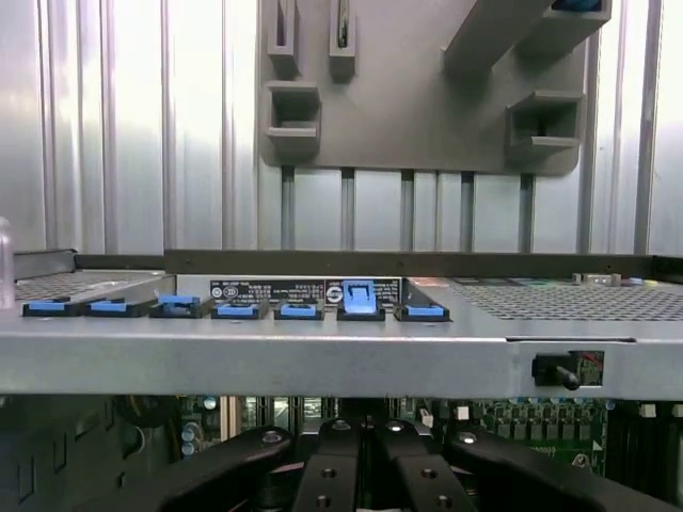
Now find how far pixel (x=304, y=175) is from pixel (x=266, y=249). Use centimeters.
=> 5.5 centimeters
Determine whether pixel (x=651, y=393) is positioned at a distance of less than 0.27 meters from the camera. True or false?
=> True
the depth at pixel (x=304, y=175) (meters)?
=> 0.278 meters
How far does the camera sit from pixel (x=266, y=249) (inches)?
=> 11.0 inches
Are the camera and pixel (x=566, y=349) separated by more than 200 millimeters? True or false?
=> False
